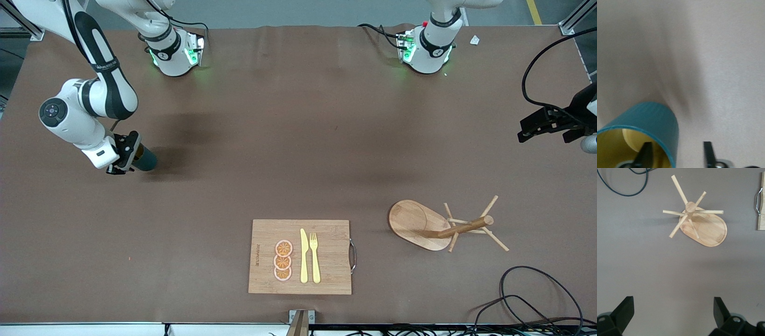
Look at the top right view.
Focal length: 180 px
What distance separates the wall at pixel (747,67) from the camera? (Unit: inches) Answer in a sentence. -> Its depth is about 8.4 inches.
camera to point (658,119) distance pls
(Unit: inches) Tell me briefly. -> Somewhere near 6.4 inches.
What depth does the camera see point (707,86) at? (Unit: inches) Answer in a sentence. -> I'd estimate 8.6 inches.
